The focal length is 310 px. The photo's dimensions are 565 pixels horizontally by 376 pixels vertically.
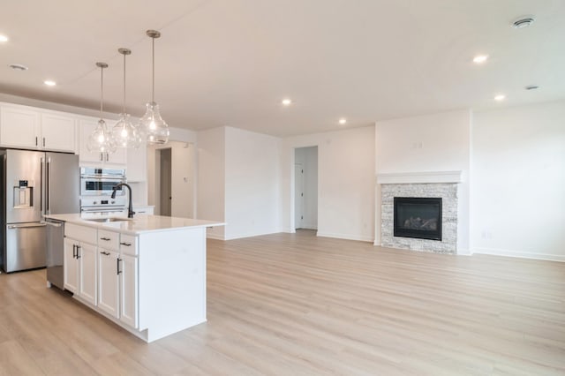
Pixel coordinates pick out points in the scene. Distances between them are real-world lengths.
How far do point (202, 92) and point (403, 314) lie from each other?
413 cm

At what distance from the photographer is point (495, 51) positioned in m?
3.47

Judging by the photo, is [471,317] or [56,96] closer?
[471,317]

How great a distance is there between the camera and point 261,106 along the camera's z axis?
5.80 metres

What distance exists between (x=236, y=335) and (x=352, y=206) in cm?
563

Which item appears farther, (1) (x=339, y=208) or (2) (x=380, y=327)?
(1) (x=339, y=208)

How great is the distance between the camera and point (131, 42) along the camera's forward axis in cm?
326

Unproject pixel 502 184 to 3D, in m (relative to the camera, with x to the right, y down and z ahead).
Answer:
(4.16, -0.07, 5.90)

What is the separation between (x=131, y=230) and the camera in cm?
248

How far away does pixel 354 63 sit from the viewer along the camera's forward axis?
3.82 metres

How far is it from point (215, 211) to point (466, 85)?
18.8 ft

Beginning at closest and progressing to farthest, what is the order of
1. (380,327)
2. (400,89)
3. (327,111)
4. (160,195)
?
1. (380,327)
2. (400,89)
3. (327,111)
4. (160,195)

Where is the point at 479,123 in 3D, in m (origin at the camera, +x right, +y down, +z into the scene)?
(3.87, -1.27, 6.14)

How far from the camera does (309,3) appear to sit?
2.56 metres

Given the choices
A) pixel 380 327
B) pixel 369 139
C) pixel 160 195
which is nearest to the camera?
pixel 380 327

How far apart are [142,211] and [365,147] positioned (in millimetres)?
5163

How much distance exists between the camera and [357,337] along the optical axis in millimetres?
2588

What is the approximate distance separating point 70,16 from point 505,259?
701 centimetres

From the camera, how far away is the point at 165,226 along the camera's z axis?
8.93ft

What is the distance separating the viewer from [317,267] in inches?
193

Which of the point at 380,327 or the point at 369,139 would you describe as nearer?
the point at 380,327

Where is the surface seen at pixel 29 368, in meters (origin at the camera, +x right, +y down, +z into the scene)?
(-1.72, 1.23, 2.12)

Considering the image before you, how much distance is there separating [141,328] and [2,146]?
13.2 feet
